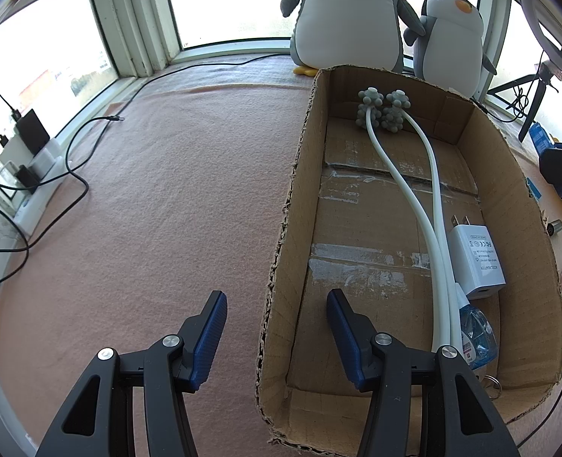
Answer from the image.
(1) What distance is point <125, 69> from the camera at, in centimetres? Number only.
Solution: 34.3
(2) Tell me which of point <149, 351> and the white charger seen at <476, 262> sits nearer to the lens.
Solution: point <149, 351>
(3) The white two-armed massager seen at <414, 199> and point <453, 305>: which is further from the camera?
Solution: white two-armed massager seen at <414, 199>
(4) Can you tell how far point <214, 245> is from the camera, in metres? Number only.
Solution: 0.155
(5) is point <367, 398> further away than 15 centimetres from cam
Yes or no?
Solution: No
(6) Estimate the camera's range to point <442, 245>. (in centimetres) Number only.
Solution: 11.3
